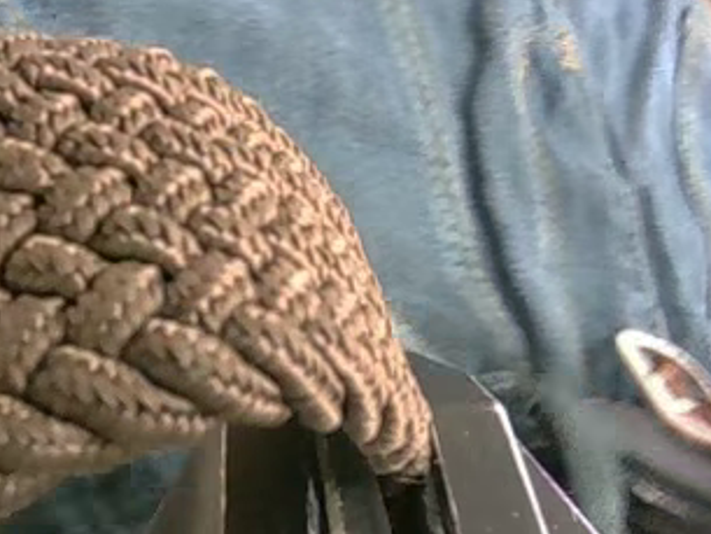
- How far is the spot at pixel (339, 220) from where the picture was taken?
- about 2.8 in
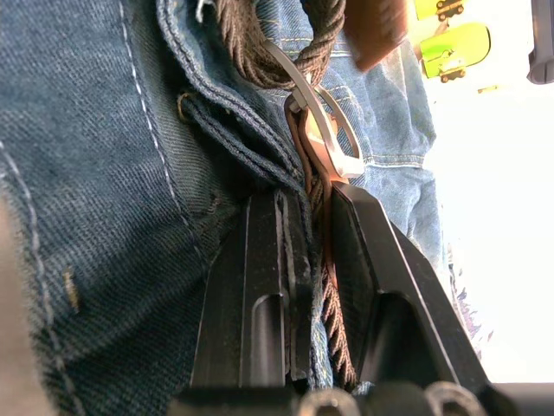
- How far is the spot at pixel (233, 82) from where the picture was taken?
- about 3.6 in
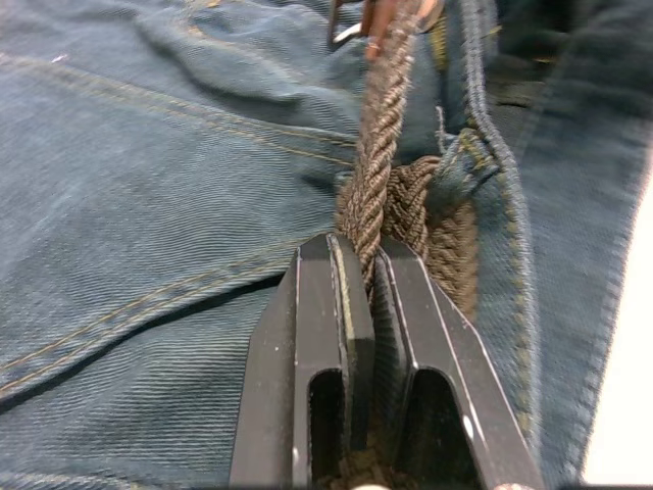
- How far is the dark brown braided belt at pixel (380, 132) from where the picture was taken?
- about 3.3 in
